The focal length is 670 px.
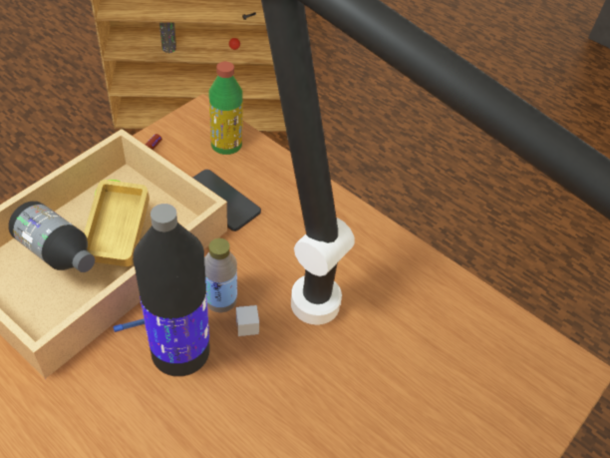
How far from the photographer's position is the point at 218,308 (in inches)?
41.17

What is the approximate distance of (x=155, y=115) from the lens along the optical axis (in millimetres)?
2663

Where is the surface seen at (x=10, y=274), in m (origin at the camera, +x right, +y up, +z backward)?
(-0.473, -0.074, -1.064)

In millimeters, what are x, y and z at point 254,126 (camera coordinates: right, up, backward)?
(-201, 409, -2665)

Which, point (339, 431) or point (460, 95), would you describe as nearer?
point (460, 95)

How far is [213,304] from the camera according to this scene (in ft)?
3.411

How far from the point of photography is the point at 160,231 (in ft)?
2.532

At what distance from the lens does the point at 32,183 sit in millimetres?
2384

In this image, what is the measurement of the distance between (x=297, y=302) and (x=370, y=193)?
4.880ft

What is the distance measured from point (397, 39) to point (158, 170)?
0.621 m

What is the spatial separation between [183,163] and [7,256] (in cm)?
35.6

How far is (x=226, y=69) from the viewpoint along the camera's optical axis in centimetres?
116.2

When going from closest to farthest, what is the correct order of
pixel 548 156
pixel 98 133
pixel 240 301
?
pixel 548 156, pixel 240 301, pixel 98 133

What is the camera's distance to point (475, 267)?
2.293 metres

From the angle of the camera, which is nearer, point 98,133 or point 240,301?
point 240,301

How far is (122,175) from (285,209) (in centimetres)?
30.9

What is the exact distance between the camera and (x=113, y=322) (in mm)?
1023
